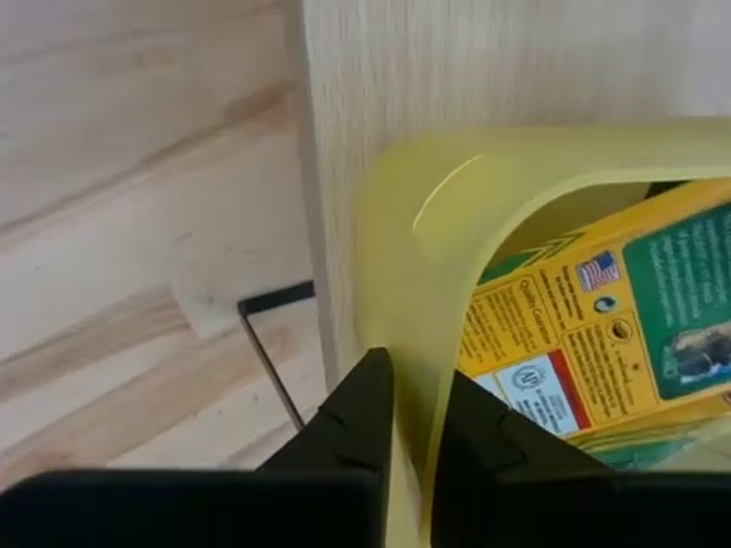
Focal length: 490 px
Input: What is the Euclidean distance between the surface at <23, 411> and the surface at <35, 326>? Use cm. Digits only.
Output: 4.9
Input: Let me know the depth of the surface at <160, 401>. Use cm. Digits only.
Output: 27.8
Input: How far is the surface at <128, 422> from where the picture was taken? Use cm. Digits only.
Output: 27.4
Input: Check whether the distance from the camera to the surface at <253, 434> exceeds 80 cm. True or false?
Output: False
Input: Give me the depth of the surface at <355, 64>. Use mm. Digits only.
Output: 123
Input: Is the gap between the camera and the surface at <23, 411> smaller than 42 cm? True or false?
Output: True
